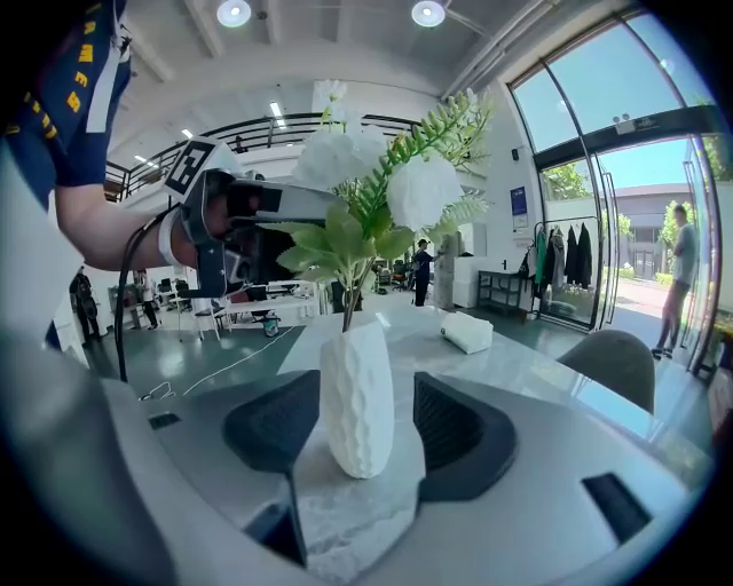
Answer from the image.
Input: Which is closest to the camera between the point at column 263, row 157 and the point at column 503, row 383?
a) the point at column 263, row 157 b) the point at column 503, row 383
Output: b
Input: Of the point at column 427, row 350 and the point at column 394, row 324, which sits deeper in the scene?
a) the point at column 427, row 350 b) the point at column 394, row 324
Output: b
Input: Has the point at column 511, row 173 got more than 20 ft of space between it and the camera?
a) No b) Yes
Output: a
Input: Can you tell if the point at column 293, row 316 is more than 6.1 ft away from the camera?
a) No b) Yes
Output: b
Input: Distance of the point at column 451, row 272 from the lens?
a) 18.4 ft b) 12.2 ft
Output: b
